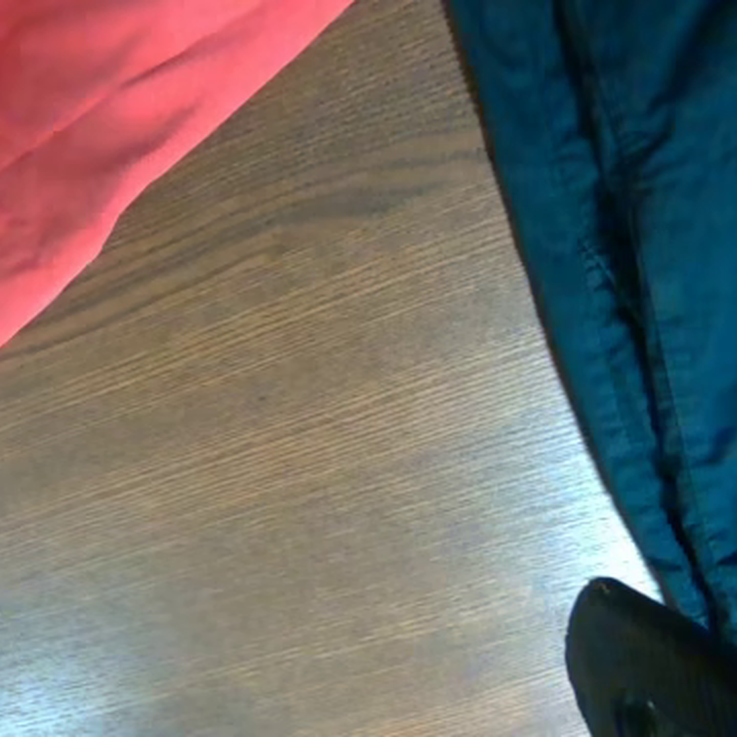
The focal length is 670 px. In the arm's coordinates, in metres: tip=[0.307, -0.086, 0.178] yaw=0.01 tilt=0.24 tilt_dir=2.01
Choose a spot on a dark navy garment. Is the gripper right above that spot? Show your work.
Dark navy garment: pixel (713, 129)
Spot straight below the gripper: (325, 358)
Offset right in the image ~ 0.132 m
Offset up in the image ~ 0.088 m
Image right, in the arm's axes = (cos(yaw), sin(yaw)) = (cos(0.01), sin(0.01)) = (1.000, 0.010)
Image up, in the arm's axes = (-sin(yaw), cos(yaw)) = (-0.010, 1.000)
Move = offset right * image right + offset up * image up = 0.132 * (1.000, 0.010) + 0.088 * (-0.010, 1.000) = (0.131, 0.089) m
New position = tip + move = (0.307, -0.086) + (0.131, 0.089) = (0.438, 0.003) m
Length of the move = sqrt(0.131**2 + 0.089**2) = 0.158 m
Lined up (within 0.02 m)? 0.158 >= 0.02, so no
